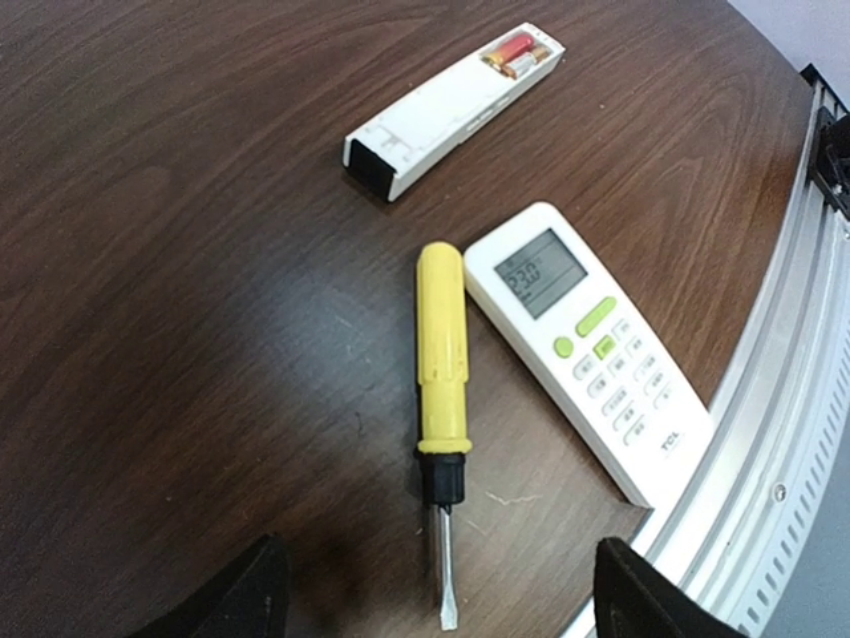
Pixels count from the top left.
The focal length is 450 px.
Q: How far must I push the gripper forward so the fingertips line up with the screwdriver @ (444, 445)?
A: 2.3in in the pointing direction.
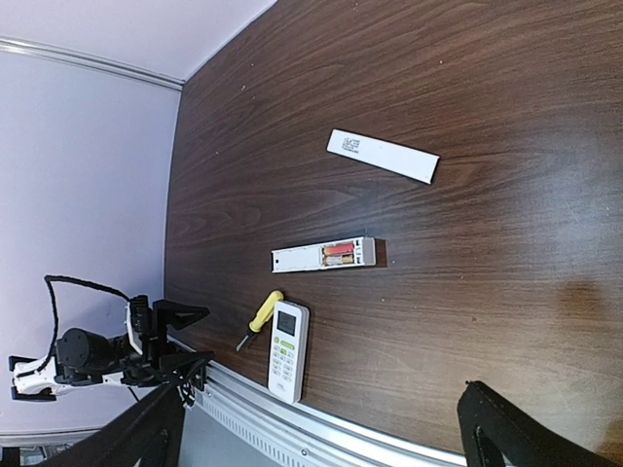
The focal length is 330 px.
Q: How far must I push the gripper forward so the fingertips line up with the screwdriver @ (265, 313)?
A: 12.1in in the pointing direction.
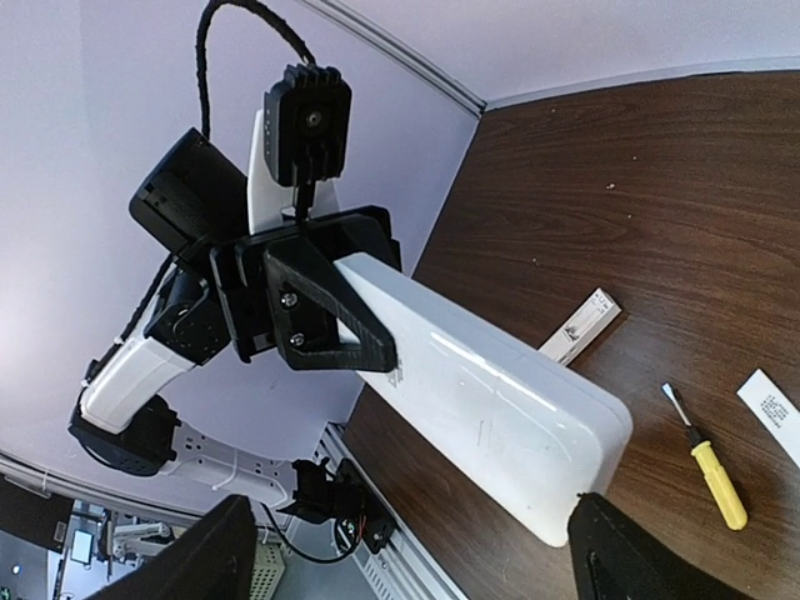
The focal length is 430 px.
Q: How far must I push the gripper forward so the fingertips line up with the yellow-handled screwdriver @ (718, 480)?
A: 4.4in in the pointing direction.
